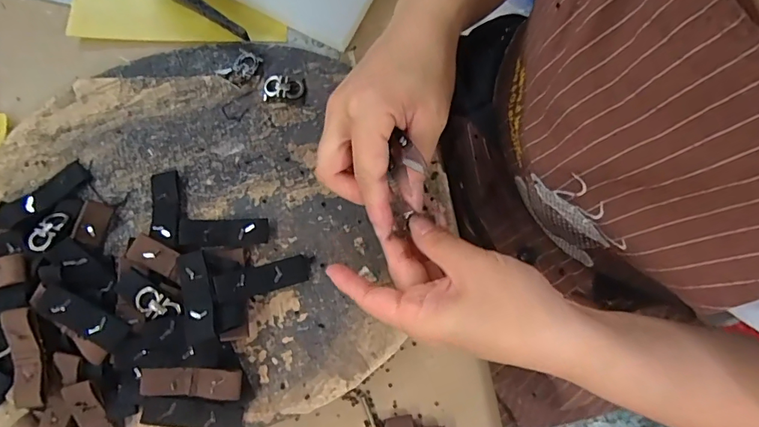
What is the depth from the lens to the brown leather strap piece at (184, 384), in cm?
29.5
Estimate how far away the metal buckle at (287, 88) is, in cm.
35.2
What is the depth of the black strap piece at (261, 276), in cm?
31.7
